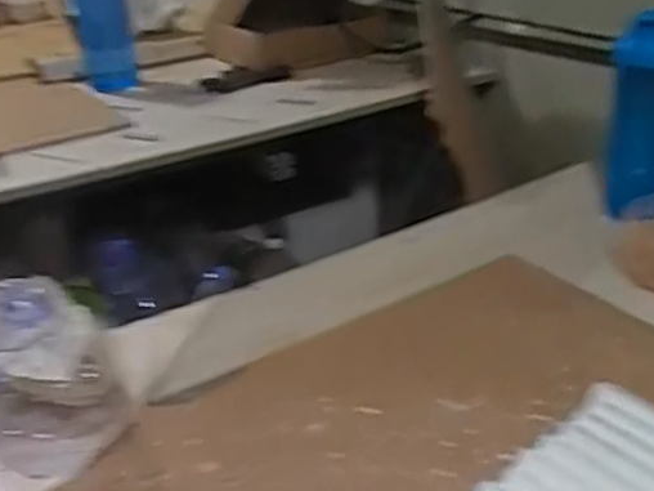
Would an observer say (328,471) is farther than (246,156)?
No

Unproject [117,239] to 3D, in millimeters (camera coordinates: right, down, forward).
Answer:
(-402, -13, 1465)

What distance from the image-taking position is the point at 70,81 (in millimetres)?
1727

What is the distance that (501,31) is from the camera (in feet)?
4.648

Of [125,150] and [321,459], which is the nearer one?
[321,459]

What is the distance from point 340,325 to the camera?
70.8cm

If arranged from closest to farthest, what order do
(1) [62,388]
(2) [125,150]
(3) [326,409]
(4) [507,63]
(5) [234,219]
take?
1. (1) [62,388]
2. (3) [326,409]
3. (2) [125,150]
4. (4) [507,63]
5. (5) [234,219]

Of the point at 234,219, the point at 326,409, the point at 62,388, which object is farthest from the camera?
the point at 234,219

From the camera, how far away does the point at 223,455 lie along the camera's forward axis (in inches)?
21.74

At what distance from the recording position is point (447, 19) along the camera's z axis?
1457 millimetres

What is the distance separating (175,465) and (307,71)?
1.240 m

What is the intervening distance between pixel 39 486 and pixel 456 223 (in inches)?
20.83

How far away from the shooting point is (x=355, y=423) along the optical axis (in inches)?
22.84

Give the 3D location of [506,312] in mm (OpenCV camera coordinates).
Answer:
(172, 64, 719)

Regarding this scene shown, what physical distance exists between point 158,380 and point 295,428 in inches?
5.41

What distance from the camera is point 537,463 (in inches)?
18.63

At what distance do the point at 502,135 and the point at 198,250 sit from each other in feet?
2.250

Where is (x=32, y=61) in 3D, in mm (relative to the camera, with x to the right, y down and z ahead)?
(-676, -424, 1752)

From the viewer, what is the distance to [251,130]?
1.307 meters

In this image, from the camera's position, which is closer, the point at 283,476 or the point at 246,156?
the point at 283,476

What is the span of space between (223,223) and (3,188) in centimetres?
51.6

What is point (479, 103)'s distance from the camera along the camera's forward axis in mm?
1609

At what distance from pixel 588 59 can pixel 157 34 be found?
3.217ft
